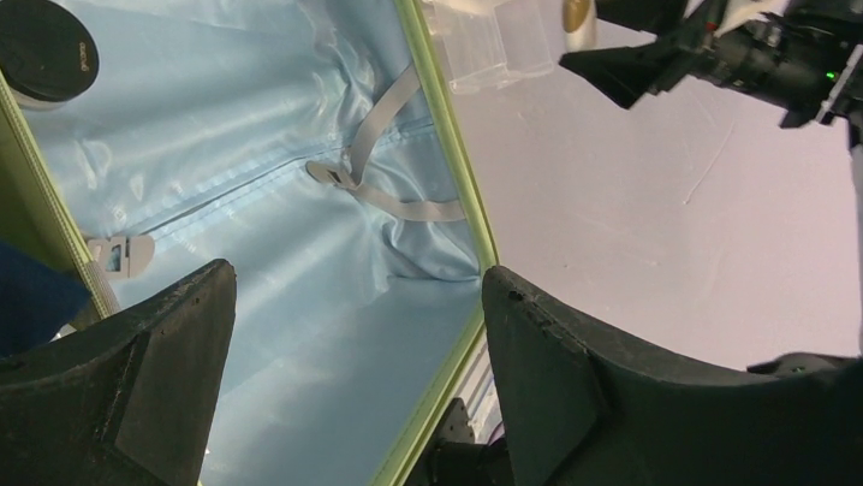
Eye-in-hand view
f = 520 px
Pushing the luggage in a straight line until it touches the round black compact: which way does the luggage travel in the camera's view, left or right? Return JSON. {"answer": "left"}
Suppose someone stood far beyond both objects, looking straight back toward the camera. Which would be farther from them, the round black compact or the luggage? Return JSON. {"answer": "the round black compact"}
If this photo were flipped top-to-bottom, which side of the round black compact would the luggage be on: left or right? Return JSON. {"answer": "right"}
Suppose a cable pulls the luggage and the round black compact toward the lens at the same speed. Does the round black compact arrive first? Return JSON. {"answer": "yes"}
